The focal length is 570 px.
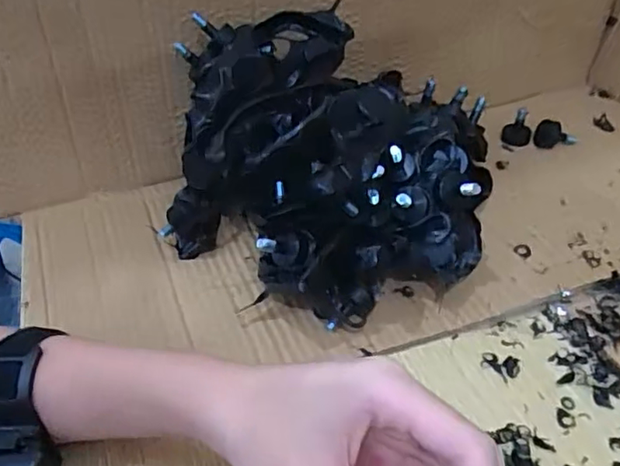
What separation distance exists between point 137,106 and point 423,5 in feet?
0.931

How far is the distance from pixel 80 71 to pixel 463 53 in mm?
376

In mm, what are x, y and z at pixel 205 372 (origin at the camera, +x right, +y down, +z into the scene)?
(-48, 63, 255)

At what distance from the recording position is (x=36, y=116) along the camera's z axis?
0.422 m

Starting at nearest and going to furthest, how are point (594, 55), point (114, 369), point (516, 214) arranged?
point (114, 369) < point (516, 214) < point (594, 55)

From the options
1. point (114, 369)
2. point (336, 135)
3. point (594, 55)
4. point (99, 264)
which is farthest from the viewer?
point (594, 55)

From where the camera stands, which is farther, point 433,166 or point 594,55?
point 594,55

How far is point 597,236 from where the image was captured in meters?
0.465

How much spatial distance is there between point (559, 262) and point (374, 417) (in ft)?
0.883

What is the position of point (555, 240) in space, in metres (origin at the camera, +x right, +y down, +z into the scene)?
(0.181, 0.005, 0.458)

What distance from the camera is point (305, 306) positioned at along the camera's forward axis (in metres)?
0.391

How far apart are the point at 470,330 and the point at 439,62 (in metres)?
0.299

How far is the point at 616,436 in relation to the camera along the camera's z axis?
0.352m

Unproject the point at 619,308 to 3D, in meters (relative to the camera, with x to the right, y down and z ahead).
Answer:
(0.204, 0.050, 0.415)

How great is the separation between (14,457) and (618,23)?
64.9 cm

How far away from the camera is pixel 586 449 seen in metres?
0.344

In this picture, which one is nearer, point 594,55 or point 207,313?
point 207,313

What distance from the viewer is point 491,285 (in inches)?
16.63

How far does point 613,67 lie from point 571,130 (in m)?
0.111

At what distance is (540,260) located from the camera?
441 millimetres

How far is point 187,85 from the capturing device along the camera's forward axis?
0.457 m

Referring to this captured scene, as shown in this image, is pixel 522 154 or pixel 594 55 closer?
pixel 522 154

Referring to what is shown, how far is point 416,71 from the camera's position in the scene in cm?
57.1
